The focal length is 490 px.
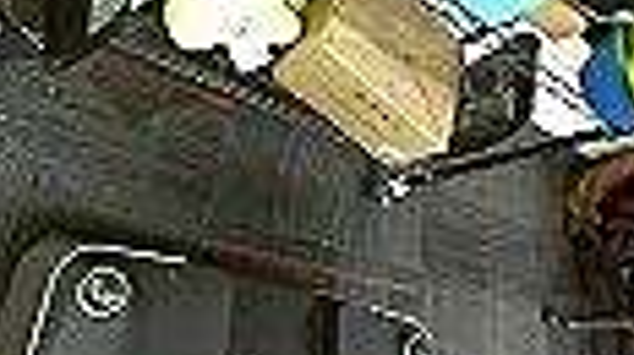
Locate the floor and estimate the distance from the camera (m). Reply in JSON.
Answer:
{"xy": [35, 188], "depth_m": 0.781}

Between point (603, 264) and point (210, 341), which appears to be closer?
point (210, 341)

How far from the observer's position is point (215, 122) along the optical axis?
3.280 ft

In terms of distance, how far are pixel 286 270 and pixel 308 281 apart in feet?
0.192

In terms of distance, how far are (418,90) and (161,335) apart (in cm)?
57.5

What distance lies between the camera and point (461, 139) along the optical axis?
3.161 ft

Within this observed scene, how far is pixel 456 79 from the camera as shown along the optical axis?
0.943m

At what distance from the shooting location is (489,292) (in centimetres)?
139.3

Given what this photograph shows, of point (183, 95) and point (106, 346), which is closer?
point (106, 346)

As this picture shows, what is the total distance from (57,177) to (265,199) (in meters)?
0.392

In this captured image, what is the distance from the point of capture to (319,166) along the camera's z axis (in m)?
1.129

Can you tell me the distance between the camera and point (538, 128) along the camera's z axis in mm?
1646

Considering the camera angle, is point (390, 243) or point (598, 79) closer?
point (598, 79)

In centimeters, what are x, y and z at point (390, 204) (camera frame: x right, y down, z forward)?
(18.7, 6.9, 123.6)

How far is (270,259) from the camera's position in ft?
3.307

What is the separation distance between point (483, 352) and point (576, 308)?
0.540 metres

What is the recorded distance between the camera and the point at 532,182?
163.6 cm

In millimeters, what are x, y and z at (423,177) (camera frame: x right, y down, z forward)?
(243, 0, 1113)
